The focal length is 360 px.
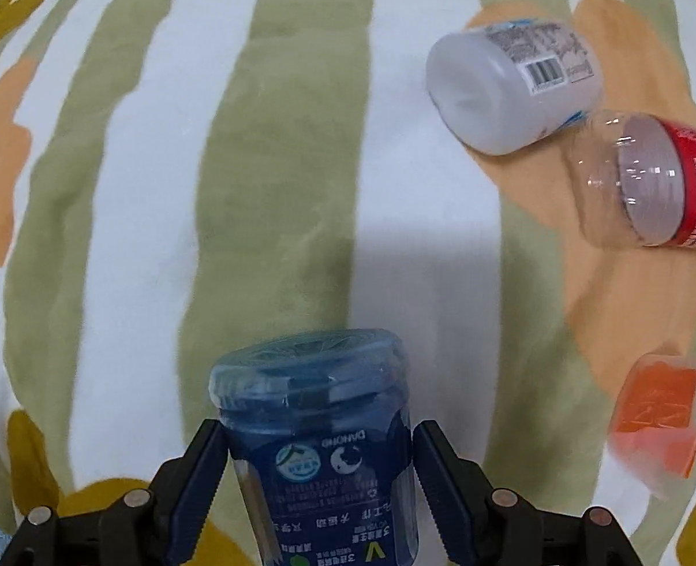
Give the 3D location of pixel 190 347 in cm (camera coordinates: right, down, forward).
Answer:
(-6.2, 2.4, 12.9)

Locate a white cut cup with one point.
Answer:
[513, 88]

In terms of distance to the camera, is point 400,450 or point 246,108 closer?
point 400,450

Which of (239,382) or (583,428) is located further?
(583,428)

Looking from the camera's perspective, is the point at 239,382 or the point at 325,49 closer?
the point at 239,382

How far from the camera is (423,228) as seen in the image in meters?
0.133

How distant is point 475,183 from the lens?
5.31 inches

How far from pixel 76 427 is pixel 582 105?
26.9 centimetres

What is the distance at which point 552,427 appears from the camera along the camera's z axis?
0.123 m

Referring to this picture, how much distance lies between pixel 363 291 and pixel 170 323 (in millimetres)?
77

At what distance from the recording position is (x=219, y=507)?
0.121 m

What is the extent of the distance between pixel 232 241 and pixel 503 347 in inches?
4.42

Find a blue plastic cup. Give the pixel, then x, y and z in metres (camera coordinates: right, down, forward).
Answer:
(319, 463), at (-0.007, 0.047, 0.084)

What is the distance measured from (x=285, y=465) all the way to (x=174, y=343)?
7.3 cm

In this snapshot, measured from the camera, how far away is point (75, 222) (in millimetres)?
141

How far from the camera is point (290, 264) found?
131 millimetres

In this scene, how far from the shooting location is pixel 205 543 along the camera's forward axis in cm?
11.9

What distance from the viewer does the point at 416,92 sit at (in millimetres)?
136

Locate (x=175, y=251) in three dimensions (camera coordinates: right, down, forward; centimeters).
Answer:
(-6.9, -1.5, 13.4)
